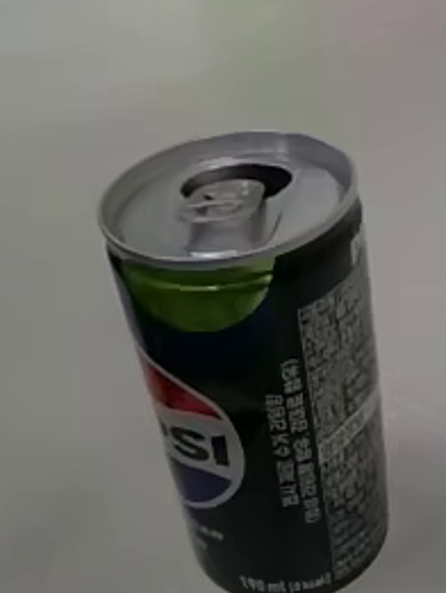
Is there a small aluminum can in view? Yes
